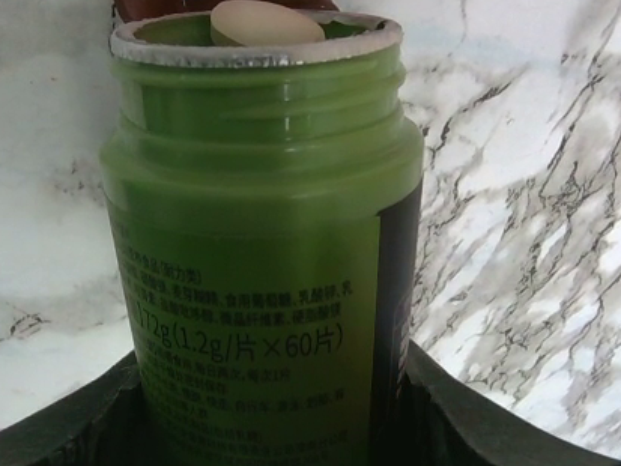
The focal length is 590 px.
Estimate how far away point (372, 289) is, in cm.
8.4
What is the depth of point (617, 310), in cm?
26.2
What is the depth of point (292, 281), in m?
0.078
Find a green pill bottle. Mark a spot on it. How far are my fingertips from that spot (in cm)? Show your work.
Where the fingertips would meet: pixel (282, 335), depth ~ 14.9 cm
Green pill bottle: pixel (263, 167), depth ~ 7.2 cm
Ahead = object depth - fingertip depth = 7.2 - 14.9 = -7.7 cm
Right of the fingertips ~ 0.1 cm
Down from the fingertips ~ -3.1 cm
Total distance = sqrt(ahead**2 + right**2 + down**2) = sqrt((-7.7)**2 + 0.1**2 + (-3.1)**2) = 8.3 cm
